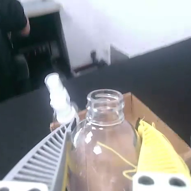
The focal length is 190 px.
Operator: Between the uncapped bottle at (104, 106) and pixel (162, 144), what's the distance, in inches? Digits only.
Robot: 1.4
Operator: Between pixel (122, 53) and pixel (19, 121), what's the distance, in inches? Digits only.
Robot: 40.6
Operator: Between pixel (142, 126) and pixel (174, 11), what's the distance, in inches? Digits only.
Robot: 33.7
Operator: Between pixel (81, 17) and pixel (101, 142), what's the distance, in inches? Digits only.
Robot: 61.1
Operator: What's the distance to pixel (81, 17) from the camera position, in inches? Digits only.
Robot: 59.2
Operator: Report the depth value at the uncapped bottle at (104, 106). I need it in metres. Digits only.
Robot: 0.104
